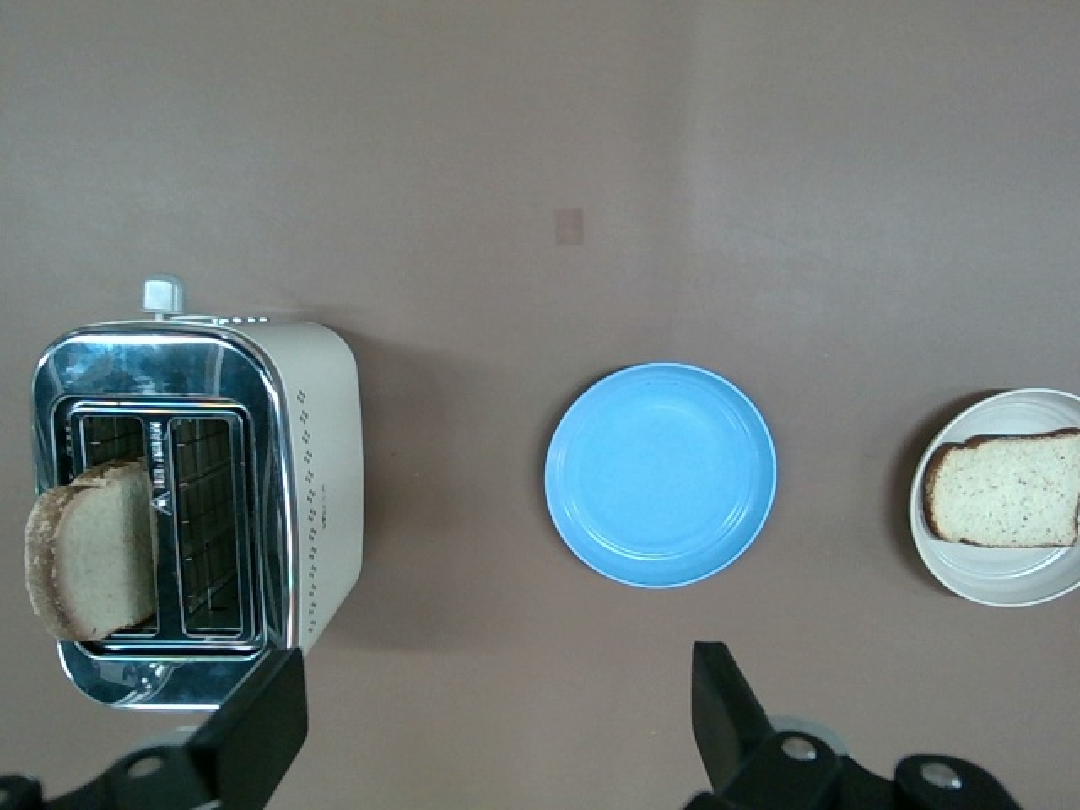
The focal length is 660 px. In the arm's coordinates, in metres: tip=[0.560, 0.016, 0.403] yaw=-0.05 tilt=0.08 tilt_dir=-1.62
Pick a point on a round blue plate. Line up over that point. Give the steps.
Round blue plate: pixel (658, 475)
Where the gripper would land: (534, 404)
Gap right in the picture ≈ 0.108 m
Gap up in the picture ≈ -0.064 m
Picture right, in the arm's axes = (cos(yaw), sin(yaw)) = (cos(-0.05), sin(-0.05)) = (0.999, -0.050)
Picture up, in the arm's axes = (-sin(yaw), cos(yaw)) = (0.050, 0.999)
Move = gap right * picture right + gap up * picture up = 0.108 * (0.999, -0.050) + (-0.064) * (0.050, 0.999) = (0.105, -0.069) m
New position = tip + move = (0.560, 0.016) + (0.105, -0.069) = (0.665, -0.053) m
Distance to move = sqrt(0.105^2 + (-0.069)^2) = 0.126 m
Lined up before moving (within 0.02 m)? 0.126 >= 0.02, so no
